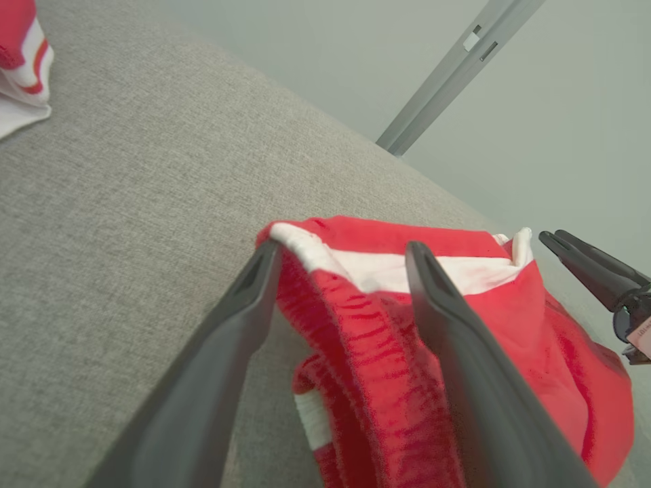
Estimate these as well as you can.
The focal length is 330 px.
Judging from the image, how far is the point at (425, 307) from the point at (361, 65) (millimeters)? 570mm
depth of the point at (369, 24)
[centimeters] 51.0cm
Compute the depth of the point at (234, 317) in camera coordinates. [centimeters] 7.6cm
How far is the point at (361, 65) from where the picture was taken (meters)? 0.554m
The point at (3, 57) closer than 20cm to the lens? yep
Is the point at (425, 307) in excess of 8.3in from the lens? nope
